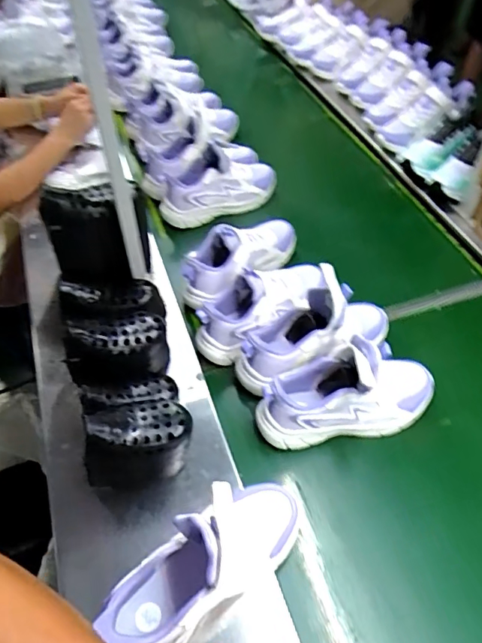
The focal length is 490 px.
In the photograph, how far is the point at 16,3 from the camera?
137.5cm

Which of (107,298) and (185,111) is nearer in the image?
(107,298)

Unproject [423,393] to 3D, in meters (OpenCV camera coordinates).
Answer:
(0.259, 0.102, 0.689)

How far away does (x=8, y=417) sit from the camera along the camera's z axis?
46.84 inches

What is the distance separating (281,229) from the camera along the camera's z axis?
3.046 feet

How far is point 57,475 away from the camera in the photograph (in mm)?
639

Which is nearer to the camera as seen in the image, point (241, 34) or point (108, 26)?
point (108, 26)

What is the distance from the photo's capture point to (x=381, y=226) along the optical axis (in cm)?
115.5

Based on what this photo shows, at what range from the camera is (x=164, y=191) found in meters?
1.01

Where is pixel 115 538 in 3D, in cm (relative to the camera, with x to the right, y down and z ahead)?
(-15.4, 26.7, 59.3)

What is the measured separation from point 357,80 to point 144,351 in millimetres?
955

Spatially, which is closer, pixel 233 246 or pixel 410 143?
pixel 233 246

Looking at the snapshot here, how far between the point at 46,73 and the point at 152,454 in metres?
1.40

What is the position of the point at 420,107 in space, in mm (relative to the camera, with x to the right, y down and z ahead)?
(400, -478, 1096)

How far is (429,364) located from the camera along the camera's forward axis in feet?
2.48

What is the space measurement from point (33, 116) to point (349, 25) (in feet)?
2.93

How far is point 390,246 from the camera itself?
1.16 m

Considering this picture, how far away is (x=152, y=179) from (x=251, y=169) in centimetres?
21.3

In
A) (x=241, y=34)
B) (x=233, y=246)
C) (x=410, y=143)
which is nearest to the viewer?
(x=233, y=246)

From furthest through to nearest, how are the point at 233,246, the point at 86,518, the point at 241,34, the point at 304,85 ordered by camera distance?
1. the point at 241,34
2. the point at 304,85
3. the point at 233,246
4. the point at 86,518

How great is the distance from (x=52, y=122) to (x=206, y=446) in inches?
34.75

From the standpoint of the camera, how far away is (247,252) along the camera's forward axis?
0.82 meters

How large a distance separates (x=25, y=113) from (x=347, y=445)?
1.05 m
